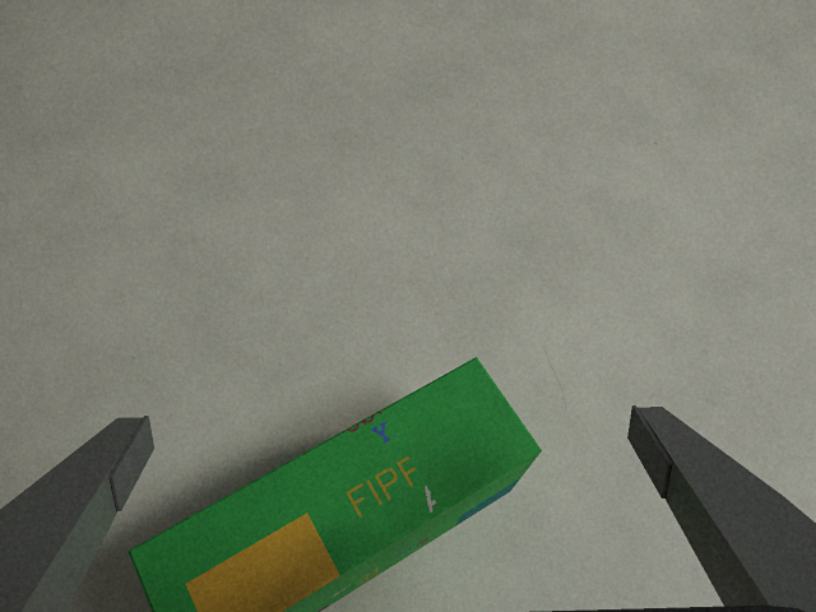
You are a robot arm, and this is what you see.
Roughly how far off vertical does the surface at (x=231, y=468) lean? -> Approx. 90 degrees
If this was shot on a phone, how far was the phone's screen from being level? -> Approx. 28 degrees
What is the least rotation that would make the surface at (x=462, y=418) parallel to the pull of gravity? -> Approx. 90 degrees
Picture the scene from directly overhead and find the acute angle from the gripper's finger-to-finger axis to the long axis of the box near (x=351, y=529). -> Approx. 30 degrees
